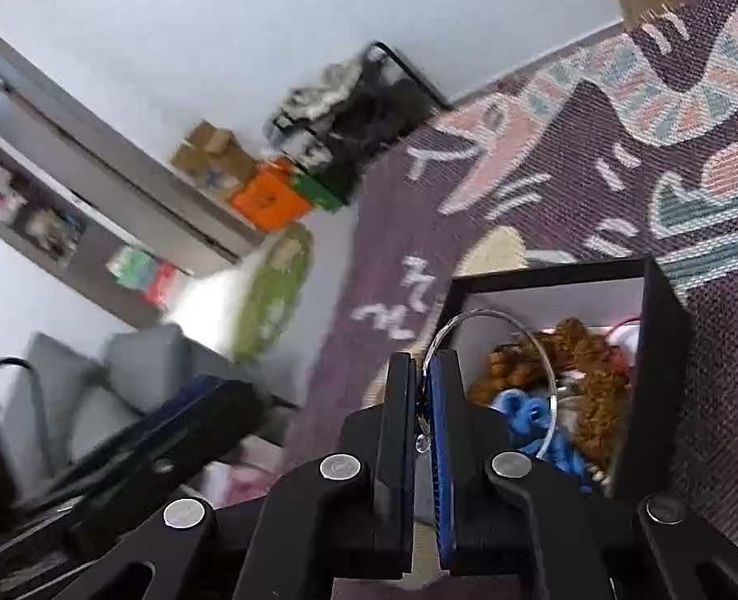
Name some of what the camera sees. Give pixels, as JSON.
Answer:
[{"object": "thin silver wire bangle", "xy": [522, 328]}]

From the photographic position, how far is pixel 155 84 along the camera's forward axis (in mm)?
2144

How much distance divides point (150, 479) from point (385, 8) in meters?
1.789

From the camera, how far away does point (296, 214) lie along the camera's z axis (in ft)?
8.569

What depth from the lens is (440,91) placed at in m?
1.839

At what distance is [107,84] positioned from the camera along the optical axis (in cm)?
219.6

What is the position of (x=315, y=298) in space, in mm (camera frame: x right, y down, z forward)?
(-219, -3, 2063)

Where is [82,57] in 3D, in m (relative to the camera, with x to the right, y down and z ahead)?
(-1.519, -1.180, 2.063)

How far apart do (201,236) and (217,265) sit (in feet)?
0.930

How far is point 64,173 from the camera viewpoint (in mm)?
2545

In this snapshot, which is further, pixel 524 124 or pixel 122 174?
pixel 122 174

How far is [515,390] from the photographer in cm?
21.1

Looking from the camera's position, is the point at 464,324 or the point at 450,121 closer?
the point at 464,324

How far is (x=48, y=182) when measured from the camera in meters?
3.026

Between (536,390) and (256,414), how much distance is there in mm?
124

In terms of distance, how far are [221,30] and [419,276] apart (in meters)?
1.903

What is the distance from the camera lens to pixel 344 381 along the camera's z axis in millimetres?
362

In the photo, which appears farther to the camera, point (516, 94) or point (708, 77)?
point (516, 94)
